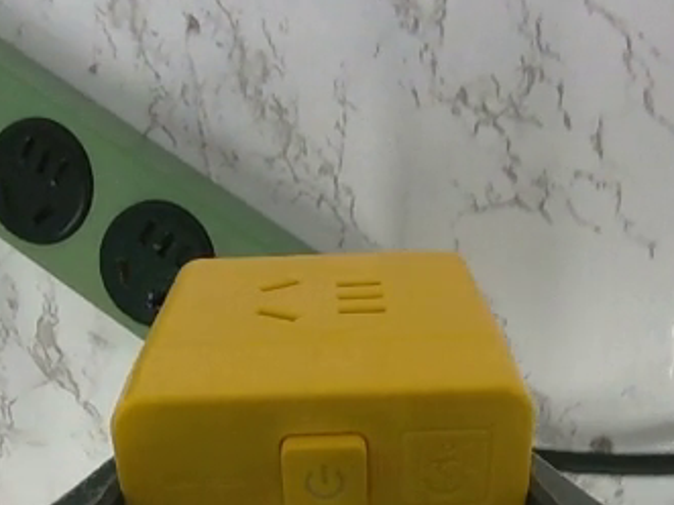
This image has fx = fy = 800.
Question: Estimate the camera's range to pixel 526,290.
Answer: About 234 millimeters.

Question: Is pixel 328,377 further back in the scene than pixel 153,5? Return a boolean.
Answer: False

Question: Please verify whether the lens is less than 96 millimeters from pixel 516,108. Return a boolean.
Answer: False

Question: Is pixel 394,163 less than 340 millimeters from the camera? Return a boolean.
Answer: True

